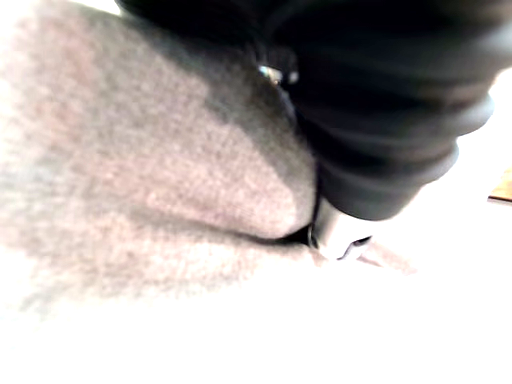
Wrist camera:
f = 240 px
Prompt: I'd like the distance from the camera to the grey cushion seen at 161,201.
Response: 7.1 centimeters

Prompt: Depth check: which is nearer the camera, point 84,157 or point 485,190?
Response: point 84,157

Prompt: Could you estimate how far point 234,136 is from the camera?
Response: 6.9 centimeters

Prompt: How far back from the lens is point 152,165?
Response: 6.8 centimeters

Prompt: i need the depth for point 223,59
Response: 6.5 centimeters

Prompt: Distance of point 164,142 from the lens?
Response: 6.8 centimeters

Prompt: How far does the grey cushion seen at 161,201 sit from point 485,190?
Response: 12.6 centimeters

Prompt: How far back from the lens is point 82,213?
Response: 6.2 centimeters

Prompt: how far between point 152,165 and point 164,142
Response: 0.8 centimeters

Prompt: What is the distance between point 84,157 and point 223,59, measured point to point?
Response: 4.4 centimeters

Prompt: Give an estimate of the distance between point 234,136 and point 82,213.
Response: 4.4 centimeters

